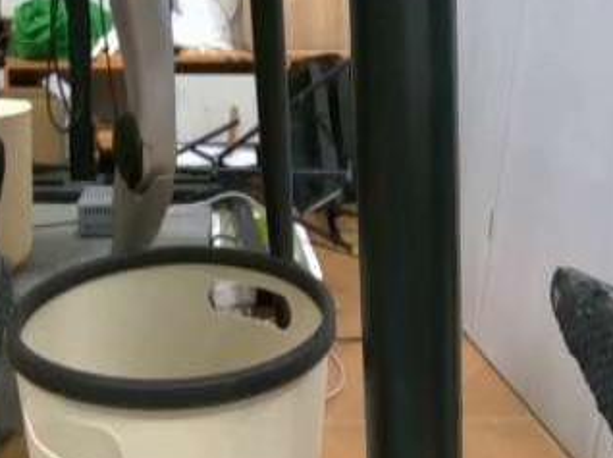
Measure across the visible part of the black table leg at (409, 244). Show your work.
True size ≈ 4.6 cm
Edges: (362, 245), (458, 243)
Size in pixels = √((458 − 362)² + (245 − 243)²) = 96 px
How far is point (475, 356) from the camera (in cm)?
135.2
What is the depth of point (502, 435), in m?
1.124
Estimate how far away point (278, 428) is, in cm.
37.4
